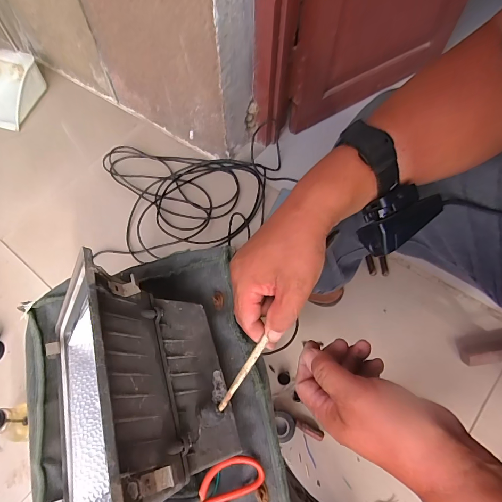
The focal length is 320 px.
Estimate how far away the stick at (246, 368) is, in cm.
31.5
